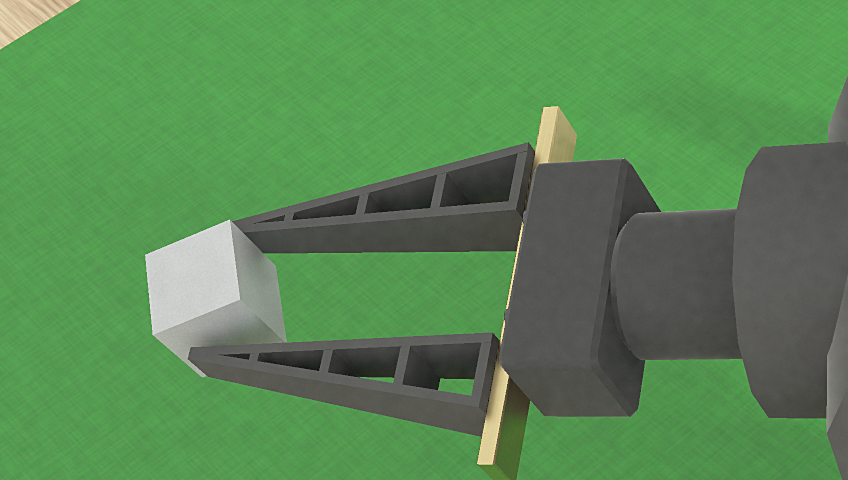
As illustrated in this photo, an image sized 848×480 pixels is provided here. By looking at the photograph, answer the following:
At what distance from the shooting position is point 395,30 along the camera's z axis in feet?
3.300

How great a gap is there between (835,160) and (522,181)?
0.109 m

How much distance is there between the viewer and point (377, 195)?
2.071ft

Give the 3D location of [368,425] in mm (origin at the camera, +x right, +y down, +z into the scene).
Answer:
(-24, 81, 838)

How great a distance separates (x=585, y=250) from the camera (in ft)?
1.872

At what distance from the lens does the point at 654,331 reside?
559 mm

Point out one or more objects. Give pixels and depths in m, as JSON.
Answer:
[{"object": "cube", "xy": [213, 293], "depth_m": 0.628}]

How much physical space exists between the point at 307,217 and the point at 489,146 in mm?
307

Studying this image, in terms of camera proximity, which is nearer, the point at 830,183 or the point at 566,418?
the point at 830,183

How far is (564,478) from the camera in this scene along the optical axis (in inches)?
31.72

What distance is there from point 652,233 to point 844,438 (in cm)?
9.0

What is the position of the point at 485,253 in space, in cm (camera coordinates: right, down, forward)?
(2.9, 0.6, 89.5)

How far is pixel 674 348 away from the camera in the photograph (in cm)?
56.2

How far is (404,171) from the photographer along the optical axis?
937mm

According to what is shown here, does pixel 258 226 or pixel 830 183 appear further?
pixel 258 226

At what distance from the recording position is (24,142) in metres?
0.987

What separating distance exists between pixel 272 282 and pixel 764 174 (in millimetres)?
193

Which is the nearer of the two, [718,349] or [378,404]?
[718,349]
